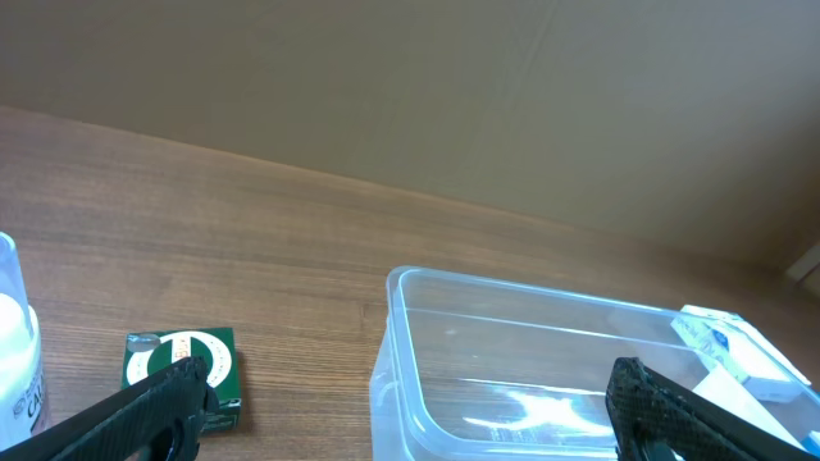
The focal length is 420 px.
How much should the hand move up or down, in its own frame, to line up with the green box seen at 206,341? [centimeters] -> In gripper coordinates, the vertical correction needed to align with the green box seen at 206,341 is 11.0 centimeters down.
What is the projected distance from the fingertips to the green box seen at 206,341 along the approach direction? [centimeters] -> 13.8 centimeters from the fingertips.
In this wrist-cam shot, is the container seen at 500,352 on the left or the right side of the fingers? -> Should be right.
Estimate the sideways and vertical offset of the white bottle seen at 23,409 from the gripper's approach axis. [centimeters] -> Go 14.4 centimeters left and 5.6 centimeters down.
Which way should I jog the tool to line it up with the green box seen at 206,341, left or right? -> Left, no doubt.
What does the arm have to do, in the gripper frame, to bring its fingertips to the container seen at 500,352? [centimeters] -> Move the gripper 7.3 centimeters right, 16.6 centimeters down and 19.0 centimeters forward.
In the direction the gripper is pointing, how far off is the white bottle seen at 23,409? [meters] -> Roughly 0.038 meters ahead of the tips.
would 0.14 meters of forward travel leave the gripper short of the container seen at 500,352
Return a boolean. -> true
